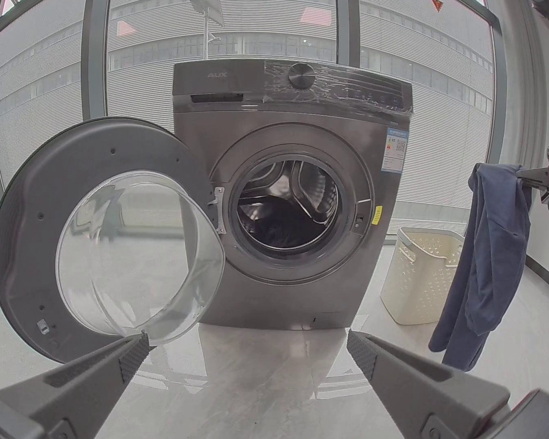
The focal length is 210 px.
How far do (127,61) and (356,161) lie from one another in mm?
1402

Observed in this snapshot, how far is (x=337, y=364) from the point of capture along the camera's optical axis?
0.615 meters

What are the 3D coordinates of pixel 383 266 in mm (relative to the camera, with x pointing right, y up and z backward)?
(670, -278, -1210)

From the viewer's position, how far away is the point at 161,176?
0.325 meters

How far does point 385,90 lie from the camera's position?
439 millimetres

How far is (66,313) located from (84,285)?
5.1 cm

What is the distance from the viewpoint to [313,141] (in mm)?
489

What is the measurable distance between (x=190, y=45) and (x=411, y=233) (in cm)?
149.0

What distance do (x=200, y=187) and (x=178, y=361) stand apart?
0.568 metres

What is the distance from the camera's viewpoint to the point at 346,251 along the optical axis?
611 mm

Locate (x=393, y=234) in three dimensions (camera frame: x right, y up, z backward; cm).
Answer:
(90.9, -10.9, -152.4)

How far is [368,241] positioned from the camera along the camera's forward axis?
59.8 centimetres

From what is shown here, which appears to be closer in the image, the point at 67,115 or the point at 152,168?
the point at 152,168

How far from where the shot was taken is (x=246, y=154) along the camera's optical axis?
492mm

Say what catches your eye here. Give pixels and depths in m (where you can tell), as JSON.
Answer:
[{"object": "washing machine", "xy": [292, 195], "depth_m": 0.818}, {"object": "garment", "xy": [488, 260]}]

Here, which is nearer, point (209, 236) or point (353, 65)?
point (209, 236)

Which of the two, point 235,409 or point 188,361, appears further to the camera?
point 188,361

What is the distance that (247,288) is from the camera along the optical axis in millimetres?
637
